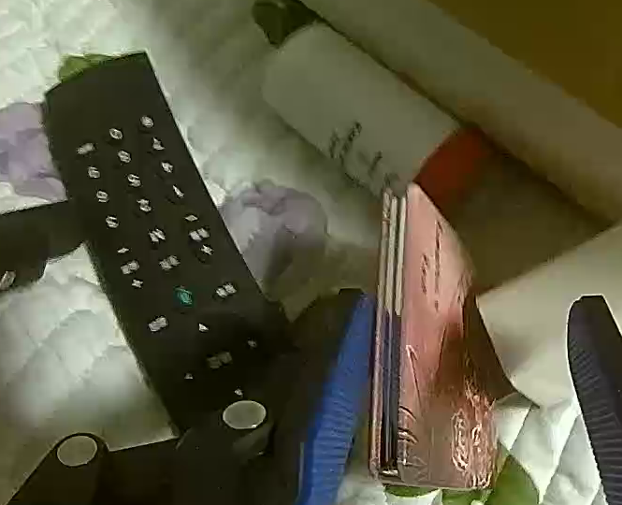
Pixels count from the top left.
What's the camera depth reading for the cardboard box at (566, 17), in millimeters? Don't use digits.

one hundred eleven millimetres

Is the gap between the camera and the pink box at (434, 353) smaller than 270 millimetres? Return a boolean.

true

So how far away from us is the spot at (347, 230) in this picture, in millimeters? Don't use digits.

one hundred ninety-two millimetres

